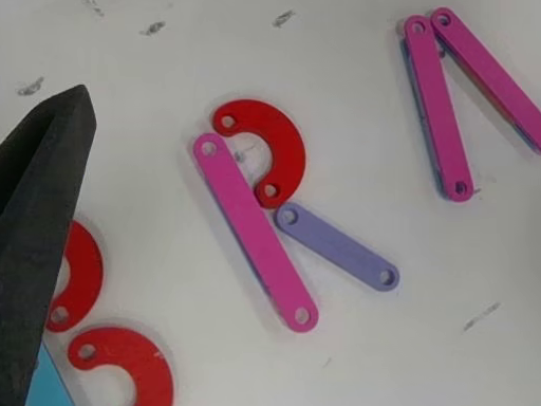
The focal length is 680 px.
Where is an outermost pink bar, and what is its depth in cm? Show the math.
Pixel: (421, 41)
Endpoints: (414, 16), (460, 201)
Size in pixels = √((460 − 414)² + (201 − 16)²) = 191 px
True size ≈ 13.1 cm
Depth = focal length × true size ÷ size in pixels = 680 × 13.1 ÷ 191 = 46.6 cm
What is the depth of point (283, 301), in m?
0.397
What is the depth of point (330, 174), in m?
0.437
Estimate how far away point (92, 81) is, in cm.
41.3
